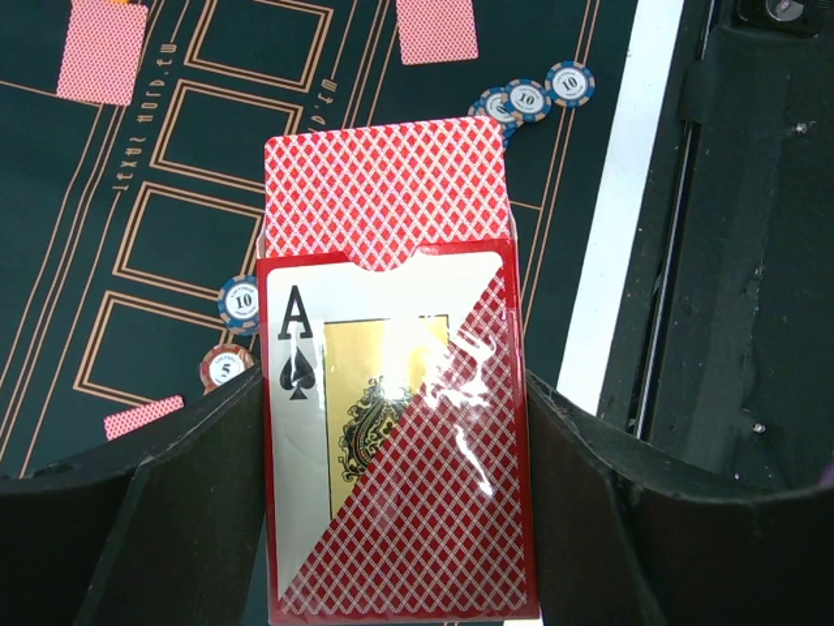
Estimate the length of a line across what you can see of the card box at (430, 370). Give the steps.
Actual size ≈ 6.3 cm
Endpoints: (263, 377), (522, 367)
Size in pixels = √((522 − 263)² + (377 − 367)²) = 259 px
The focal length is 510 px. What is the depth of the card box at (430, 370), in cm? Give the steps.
Distance from the camera = focal length × actual size / size in pixels = 510 × 6.3 / 259 = 12.4 cm
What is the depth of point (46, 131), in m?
0.415
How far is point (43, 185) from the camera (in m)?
0.408
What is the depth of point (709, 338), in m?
0.386
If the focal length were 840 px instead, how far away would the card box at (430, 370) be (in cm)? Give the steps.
Distance from the camera = focal length × actual size / size in pixels = 840 × 6.3 / 259 = 20.4 cm
